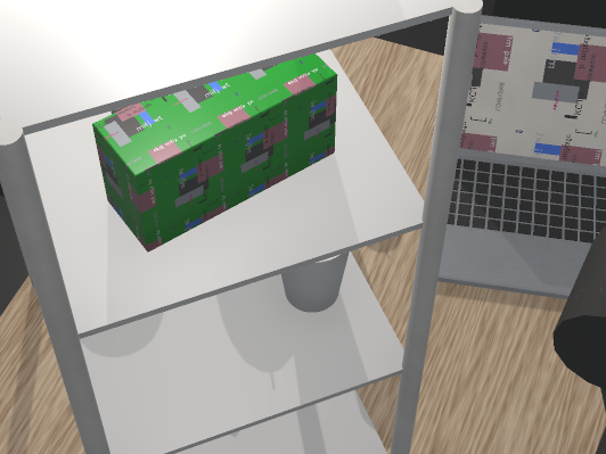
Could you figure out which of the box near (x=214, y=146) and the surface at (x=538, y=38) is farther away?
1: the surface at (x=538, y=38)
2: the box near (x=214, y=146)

1: the surface at (x=538, y=38)

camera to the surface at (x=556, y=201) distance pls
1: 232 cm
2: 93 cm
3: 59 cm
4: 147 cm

4: 147 cm

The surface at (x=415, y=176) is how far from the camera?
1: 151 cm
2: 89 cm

1: 151 cm

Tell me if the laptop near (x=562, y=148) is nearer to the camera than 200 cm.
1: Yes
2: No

1: Yes

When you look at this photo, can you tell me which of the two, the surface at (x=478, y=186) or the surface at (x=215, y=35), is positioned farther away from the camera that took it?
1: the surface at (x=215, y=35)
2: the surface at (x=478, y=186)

2: the surface at (x=478, y=186)

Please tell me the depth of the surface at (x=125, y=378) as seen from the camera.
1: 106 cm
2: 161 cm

1: 106 cm

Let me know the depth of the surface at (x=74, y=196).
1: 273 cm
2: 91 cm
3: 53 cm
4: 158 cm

2: 91 cm

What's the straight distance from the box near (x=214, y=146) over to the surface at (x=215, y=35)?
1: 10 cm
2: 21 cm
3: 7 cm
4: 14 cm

4: 14 cm

